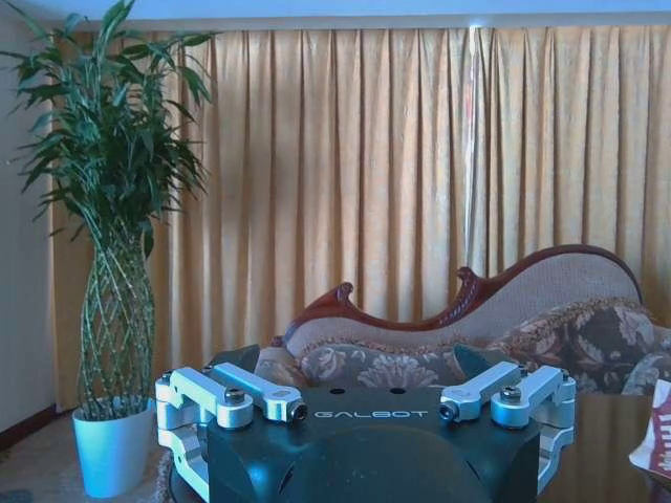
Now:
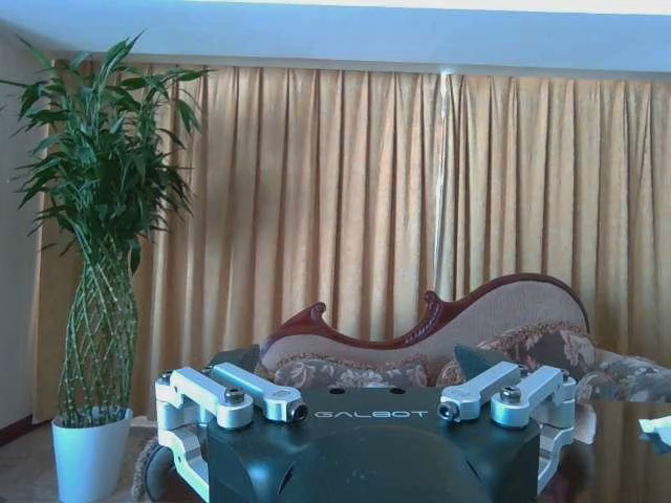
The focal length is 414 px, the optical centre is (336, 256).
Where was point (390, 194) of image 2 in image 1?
[416, 164]
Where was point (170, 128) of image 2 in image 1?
[178, 100]
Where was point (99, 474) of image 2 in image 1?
[123, 467]
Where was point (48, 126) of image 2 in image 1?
[49, 102]
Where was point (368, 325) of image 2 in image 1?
[396, 305]
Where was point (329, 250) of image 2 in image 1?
[352, 227]
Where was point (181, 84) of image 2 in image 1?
[187, 50]
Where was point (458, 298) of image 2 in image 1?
[493, 273]
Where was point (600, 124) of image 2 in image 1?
[649, 76]
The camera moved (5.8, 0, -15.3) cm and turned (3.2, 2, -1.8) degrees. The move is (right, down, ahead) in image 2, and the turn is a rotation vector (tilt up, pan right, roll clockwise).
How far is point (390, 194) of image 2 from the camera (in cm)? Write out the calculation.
In image 1: (416, 164)
Lens distortion: small
Corrected for the turn = (416, 164) rotated by (-3.2, -2, 1.8) degrees = (403, 191)
Disparity in x = 403 - 390 = 13 px
Pixels from centre = 403 - 336 = 67 px
Depth = (focal length · move right - pixels from centre · move ahead) / disparity = (414 · 5.8 - 67 · (-15.3)) / 13 = (2401.2 - (-1025.1)) / 13 = 3426.3 / 13 = 263.6 cm
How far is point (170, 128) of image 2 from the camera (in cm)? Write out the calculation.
In image 1: (178, 100)
Lens distortion: small
Corrected for the turn = (178, 100) rotated by (-3.2, -2, 1.8) degrees = (169, 119)
Disparity in y = 119 - 128 = -9 px, too small to triangulate
Depth by eye ≈ 259.6 cm
